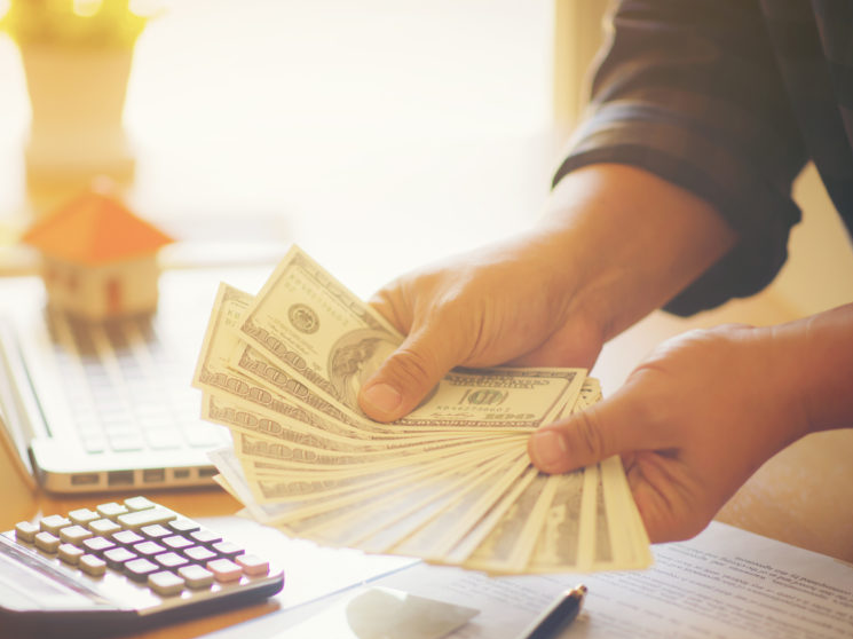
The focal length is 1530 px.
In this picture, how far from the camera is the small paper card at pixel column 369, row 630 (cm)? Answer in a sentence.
The distance from the camera to the small paper card at pixel column 369, row 630 is 54.6 centimetres.
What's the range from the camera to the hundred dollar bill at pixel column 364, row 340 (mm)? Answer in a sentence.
In this image, the depth of the hundred dollar bill at pixel column 364, row 340 is roughly 688 millimetres.
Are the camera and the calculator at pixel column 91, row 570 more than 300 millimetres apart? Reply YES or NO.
YES
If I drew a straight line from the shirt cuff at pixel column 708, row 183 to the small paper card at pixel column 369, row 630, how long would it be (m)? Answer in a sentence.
Measured in 3D, the distance from the shirt cuff at pixel column 708, row 183 to the small paper card at pixel column 369, row 630 is 0.334 metres.
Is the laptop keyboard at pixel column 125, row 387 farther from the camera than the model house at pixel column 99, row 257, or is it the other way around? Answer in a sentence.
As for the laptop keyboard at pixel column 125, row 387 and the model house at pixel column 99, row 257, the farther away is the model house.
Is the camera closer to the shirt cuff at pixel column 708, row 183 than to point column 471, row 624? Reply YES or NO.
NO
